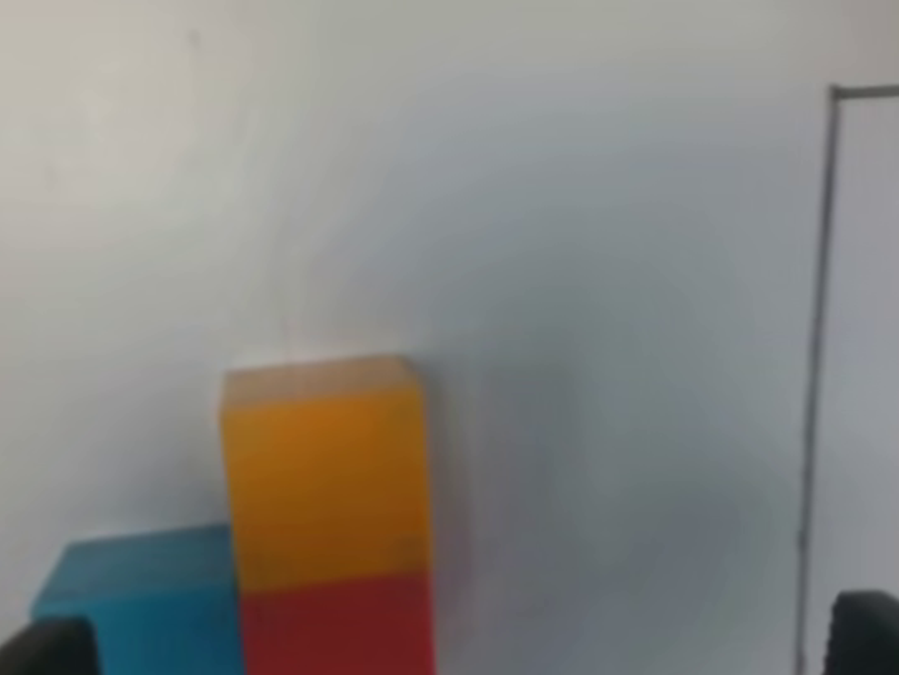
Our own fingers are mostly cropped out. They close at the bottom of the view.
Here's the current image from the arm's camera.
Question: How far off is the red block at (340,654) from the fingertips in each gripper direction?
Answer: left by 0.6in; down by 2.1in; forward by 2.8in

Question: So is the orange block at (325,448) left of the fingers, or right of them?
Answer: left

Question: how far forward along the gripper's pointing direction is the orange block at (325,448) relative to the finger tips
Answer: about 3.1in

